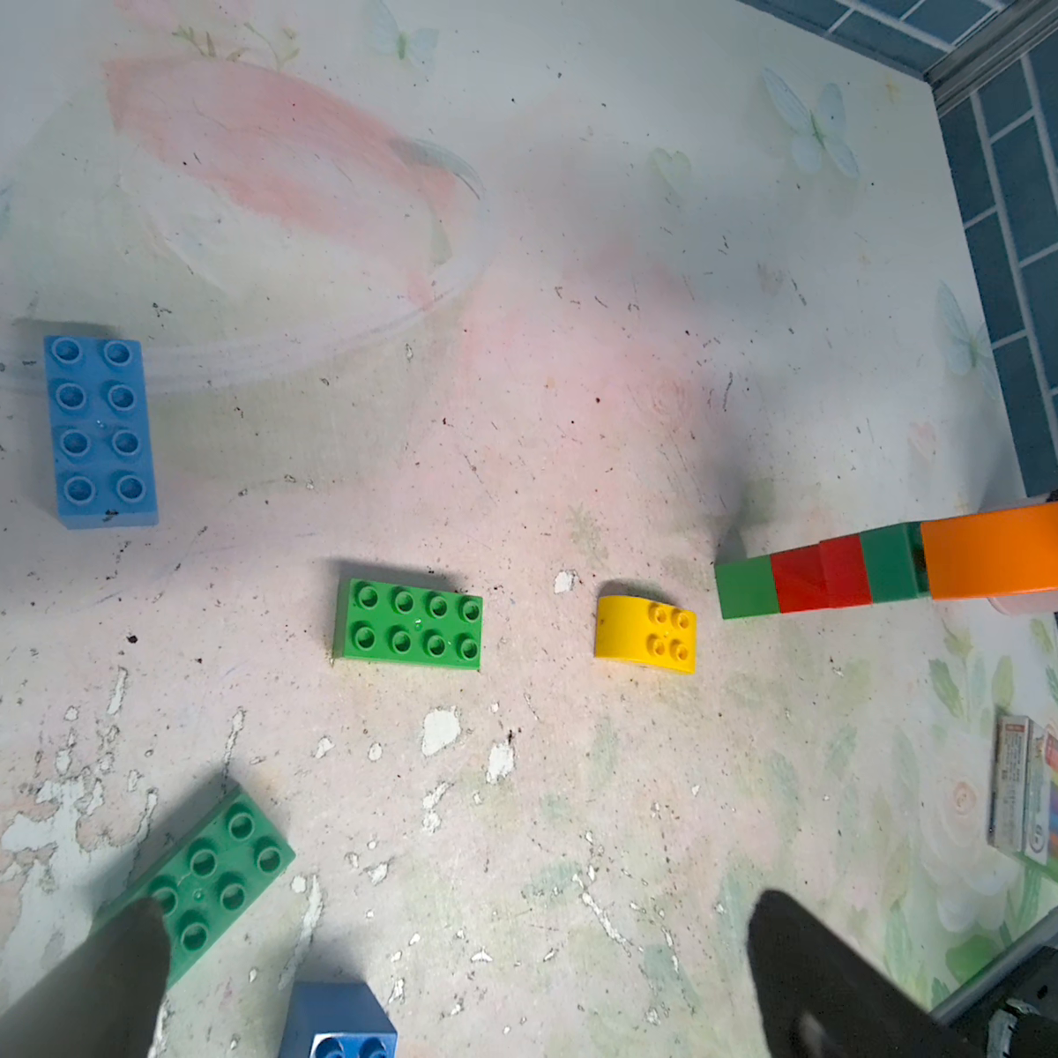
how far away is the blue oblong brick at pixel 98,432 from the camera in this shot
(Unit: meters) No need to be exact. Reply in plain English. The depth of the blue oblong brick at pixel 98,432 is 0.22 meters.
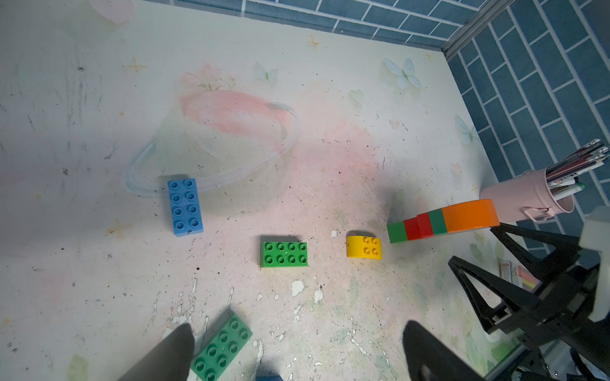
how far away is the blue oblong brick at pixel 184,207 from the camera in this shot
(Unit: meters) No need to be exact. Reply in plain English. The depth of the blue oblong brick at pixel 184,207 is 0.26 meters.
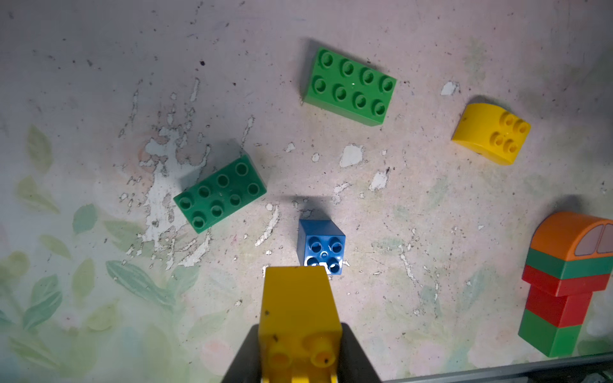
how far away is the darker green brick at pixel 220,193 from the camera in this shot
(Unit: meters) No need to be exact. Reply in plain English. The depth of the darker green brick at pixel 220,193 is 0.16 meters.
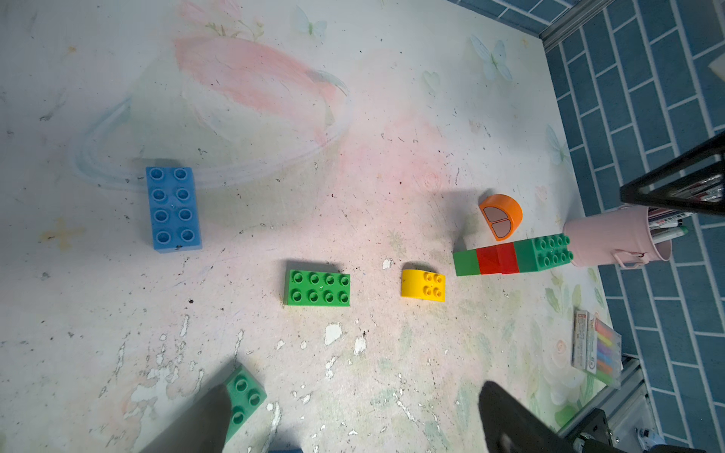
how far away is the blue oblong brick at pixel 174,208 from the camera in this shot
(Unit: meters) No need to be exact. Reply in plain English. The depth of the blue oblong brick at pixel 174,208 is 0.21 meters.
